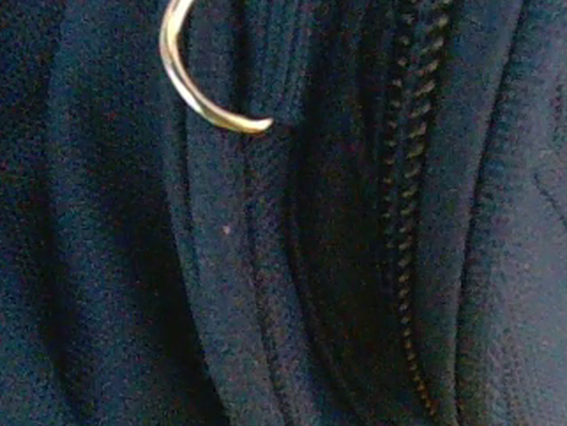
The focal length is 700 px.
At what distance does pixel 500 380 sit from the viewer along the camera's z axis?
0.079 m

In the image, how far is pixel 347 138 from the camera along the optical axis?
0.072 metres

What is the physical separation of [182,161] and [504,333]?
0.135 ft

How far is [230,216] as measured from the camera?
0.218ft

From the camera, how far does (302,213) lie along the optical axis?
0.073 m

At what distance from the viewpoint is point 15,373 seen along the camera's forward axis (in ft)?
0.262

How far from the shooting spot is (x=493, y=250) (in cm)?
7.0

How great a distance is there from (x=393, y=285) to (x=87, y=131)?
36 millimetres

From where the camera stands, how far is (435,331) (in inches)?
2.96

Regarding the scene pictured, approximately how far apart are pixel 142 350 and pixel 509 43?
51 millimetres

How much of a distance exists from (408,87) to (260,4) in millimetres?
16

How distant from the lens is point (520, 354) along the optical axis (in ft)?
0.269

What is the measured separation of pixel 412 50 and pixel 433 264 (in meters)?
0.022

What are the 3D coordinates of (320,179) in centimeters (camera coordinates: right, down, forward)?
(0.4, -0.3, 7.3)

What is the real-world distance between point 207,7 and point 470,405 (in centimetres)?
5.1

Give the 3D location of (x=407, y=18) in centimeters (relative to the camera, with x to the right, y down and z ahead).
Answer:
(1.2, -1.8, 6.6)

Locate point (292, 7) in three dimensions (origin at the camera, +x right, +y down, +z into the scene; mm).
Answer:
(1, -18, 63)

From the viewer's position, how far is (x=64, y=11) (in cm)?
7.3
